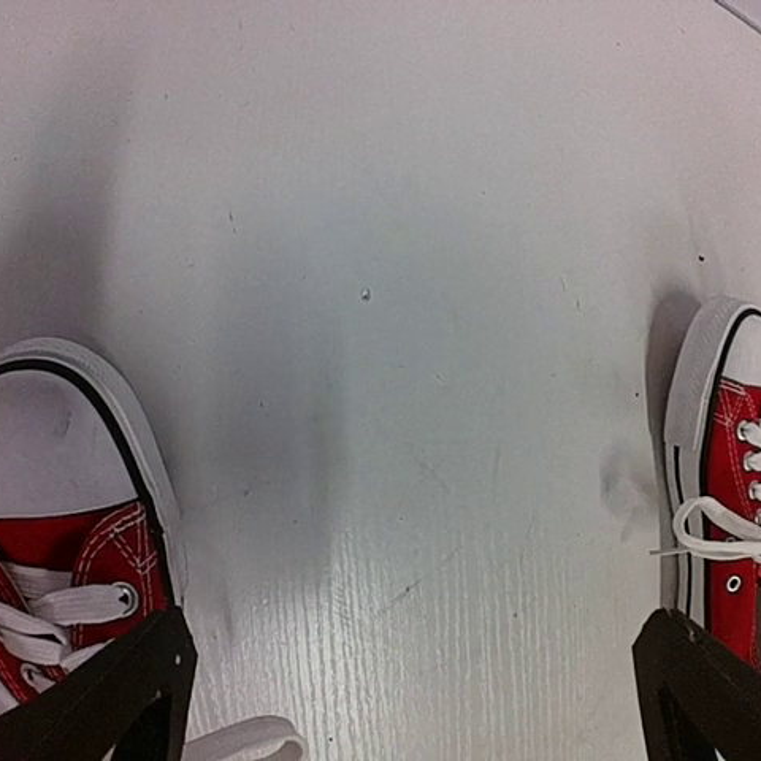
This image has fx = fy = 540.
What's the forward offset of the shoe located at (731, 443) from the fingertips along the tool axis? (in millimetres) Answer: 134
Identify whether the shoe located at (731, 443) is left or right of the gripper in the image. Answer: right
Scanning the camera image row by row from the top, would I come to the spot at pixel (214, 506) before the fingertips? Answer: yes
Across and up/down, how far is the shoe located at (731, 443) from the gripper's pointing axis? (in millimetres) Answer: 151 right / 45 down
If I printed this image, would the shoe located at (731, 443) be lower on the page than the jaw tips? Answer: no
